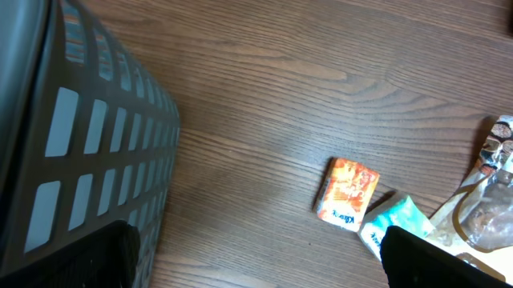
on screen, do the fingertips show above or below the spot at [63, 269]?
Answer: above
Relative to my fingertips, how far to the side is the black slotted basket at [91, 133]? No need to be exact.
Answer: left 8 cm
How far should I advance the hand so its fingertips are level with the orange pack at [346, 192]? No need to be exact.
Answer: approx. 18 cm
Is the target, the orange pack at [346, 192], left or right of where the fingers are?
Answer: right
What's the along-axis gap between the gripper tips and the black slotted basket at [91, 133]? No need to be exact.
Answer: approx. 4 cm
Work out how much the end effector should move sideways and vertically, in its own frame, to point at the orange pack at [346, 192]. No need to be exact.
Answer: right 10 cm / down 11 cm
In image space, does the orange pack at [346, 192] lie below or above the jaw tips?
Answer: above
